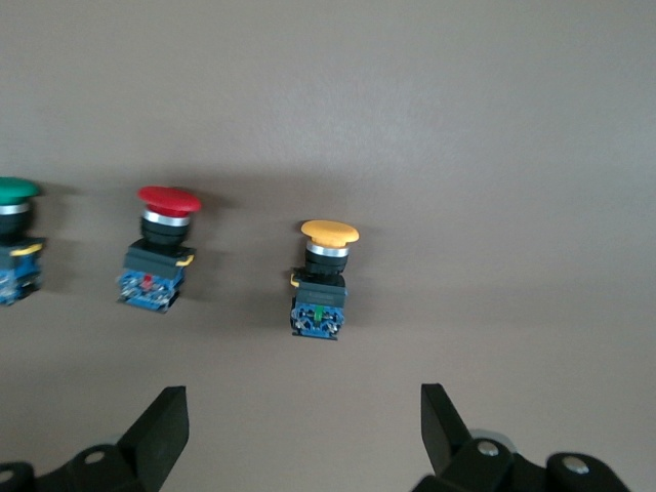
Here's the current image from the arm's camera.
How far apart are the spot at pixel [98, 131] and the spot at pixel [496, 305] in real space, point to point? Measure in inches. 12.4 inches
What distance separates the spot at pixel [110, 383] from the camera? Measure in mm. 300 millimetres
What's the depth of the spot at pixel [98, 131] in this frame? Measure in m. 0.262 metres
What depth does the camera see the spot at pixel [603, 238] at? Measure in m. 0.306 metres
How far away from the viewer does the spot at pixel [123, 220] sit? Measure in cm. 27.5 centimetres
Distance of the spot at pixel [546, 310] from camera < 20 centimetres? no
